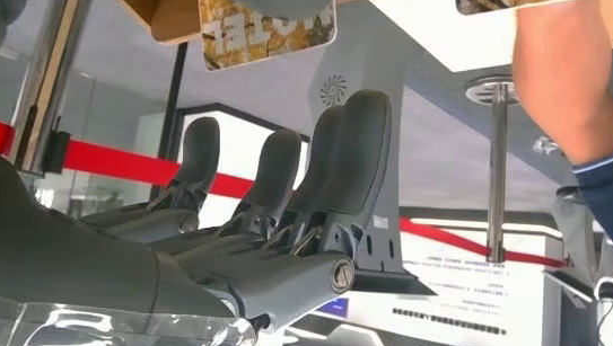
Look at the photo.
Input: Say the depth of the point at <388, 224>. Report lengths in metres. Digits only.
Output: 1.11
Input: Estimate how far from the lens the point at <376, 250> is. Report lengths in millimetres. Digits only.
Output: 1066
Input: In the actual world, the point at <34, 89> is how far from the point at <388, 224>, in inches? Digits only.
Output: 30
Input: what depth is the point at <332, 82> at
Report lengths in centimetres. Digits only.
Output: 117
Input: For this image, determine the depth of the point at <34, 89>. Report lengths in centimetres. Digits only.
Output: 67
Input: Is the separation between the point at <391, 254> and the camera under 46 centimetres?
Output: No
